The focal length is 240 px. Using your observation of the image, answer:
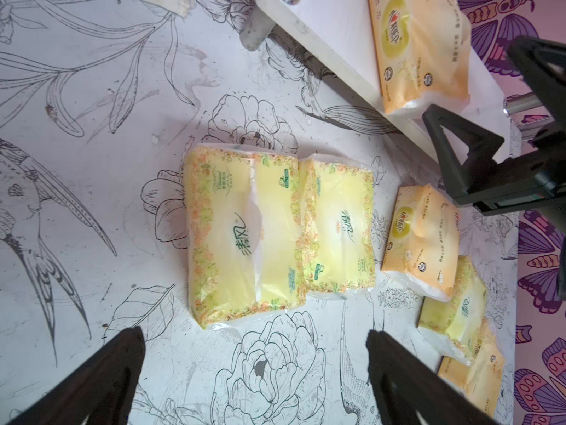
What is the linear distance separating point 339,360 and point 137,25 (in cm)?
37.0

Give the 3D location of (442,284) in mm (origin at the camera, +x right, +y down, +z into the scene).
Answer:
(202, 86, 333)

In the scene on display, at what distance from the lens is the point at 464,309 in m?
0.385

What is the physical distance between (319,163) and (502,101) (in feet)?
1.415

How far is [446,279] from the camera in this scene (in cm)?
33.8

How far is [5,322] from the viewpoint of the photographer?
0.420ft

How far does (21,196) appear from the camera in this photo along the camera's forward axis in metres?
0.135

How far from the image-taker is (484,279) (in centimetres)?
53.0

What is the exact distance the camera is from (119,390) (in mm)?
77

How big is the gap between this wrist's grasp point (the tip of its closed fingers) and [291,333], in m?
0.171

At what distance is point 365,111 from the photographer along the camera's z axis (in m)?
0.343

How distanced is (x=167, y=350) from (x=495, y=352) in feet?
1.724

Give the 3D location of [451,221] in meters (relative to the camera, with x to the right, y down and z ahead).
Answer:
(0.230, 0.011, 0.359)

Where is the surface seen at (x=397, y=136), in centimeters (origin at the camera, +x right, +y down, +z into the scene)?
(17.1, -11.0, 38.4)

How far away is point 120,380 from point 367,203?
0.828 ft

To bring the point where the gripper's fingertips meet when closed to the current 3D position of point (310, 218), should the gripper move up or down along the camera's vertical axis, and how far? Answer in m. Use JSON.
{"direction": "up", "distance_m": 0.044}

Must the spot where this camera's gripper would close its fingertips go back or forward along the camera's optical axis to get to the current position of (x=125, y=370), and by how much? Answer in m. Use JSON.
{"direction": "back", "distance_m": 0.018}

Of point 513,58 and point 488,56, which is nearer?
point 513,58

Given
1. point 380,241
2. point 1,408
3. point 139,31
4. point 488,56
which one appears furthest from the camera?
point 488,56

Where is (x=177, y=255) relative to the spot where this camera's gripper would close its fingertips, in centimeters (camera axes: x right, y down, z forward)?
(-7.7, -1.6, 9.3)

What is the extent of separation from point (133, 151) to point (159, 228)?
60mm

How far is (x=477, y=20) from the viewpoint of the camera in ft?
1.750

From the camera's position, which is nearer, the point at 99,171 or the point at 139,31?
the point at 99,171

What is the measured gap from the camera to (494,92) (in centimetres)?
43.6

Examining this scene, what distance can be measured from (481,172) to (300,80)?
19.5cm

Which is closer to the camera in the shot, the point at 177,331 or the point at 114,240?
the point at 114,240

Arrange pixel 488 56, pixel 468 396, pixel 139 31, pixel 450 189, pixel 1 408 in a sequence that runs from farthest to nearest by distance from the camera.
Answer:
1. pixel 488 56
2. pixel 468 396
3. pixel 450 189
4. pixel 139 31
5. pixel 1 408
